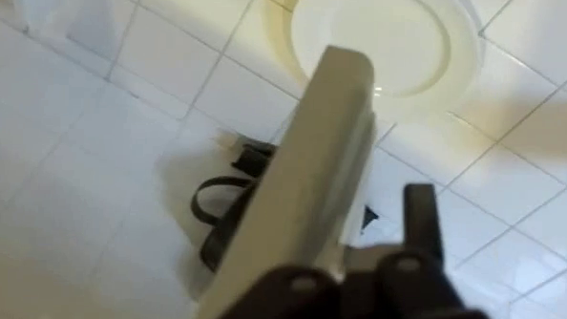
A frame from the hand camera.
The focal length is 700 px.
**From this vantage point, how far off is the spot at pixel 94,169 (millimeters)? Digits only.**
864

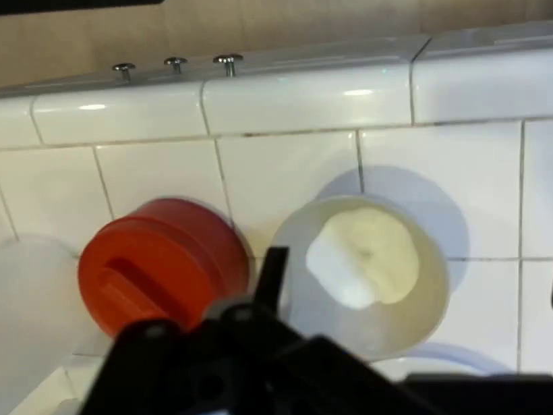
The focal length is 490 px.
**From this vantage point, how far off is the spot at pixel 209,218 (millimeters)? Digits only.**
406

